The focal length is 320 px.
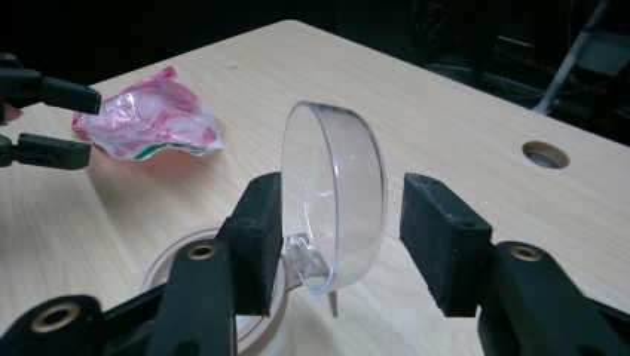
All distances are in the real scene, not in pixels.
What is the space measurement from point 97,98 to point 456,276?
31.9cm

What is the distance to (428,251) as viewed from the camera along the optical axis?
0.084 m

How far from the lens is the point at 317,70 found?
20.57 inches

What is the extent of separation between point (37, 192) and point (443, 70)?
1853 millimetres

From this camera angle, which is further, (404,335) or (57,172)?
(57,172)

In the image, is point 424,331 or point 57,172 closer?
point 424,331

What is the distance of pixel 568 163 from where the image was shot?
366 mm

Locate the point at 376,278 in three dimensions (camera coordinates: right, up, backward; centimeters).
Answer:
(5.1, -8.3, -26.5)

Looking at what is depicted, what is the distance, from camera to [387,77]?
1.650 ft

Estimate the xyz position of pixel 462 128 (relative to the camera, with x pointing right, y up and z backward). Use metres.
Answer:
(0.189, 0.063, -0.410)

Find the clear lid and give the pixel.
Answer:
(335, 200)

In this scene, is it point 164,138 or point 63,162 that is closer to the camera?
point 63,162

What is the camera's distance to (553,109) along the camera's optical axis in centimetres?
147.4

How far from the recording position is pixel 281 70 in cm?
52.3

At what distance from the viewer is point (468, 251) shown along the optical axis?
7.1cm

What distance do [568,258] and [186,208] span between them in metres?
0.351

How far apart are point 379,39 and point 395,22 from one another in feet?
0.333

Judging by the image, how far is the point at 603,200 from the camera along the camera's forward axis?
0.324 metres
